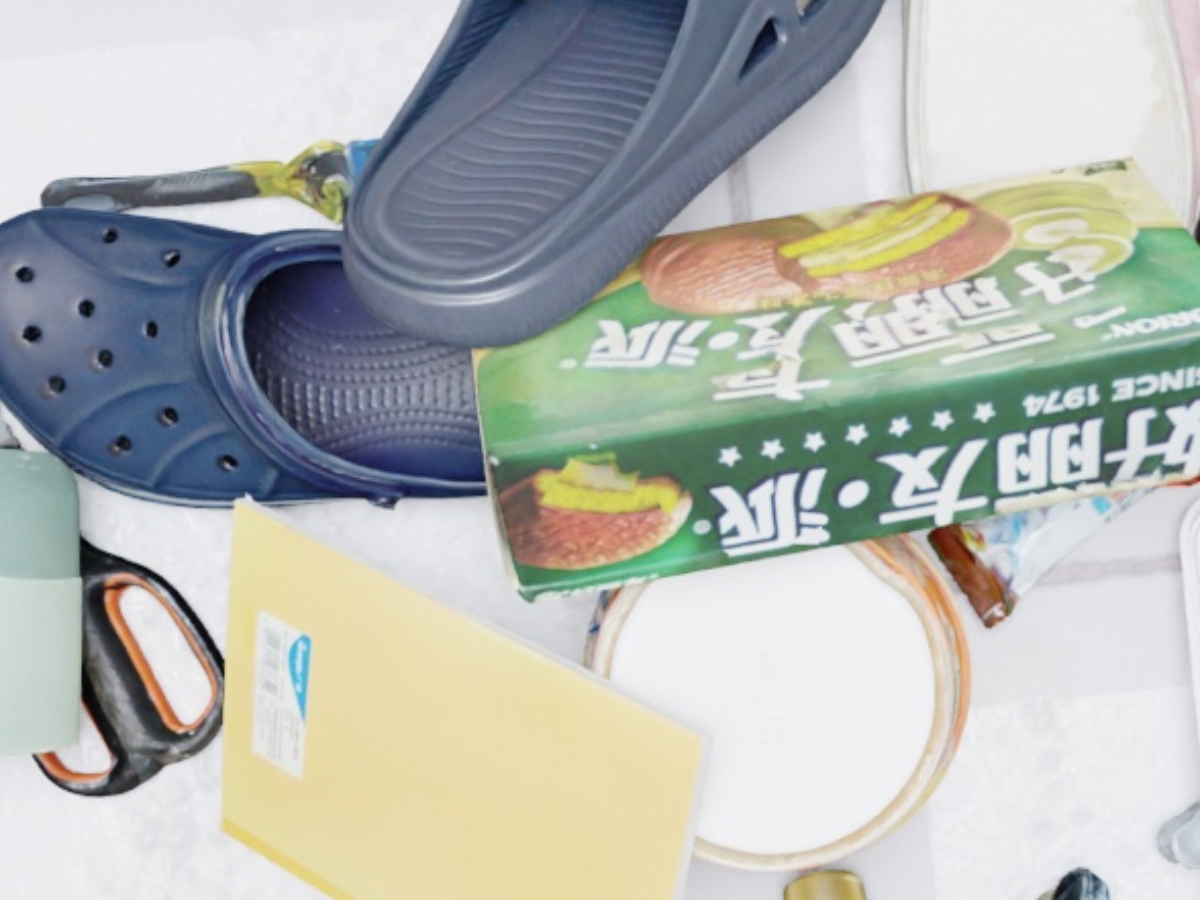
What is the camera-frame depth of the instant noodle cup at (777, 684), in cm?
67.0
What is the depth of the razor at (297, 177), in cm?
71.1
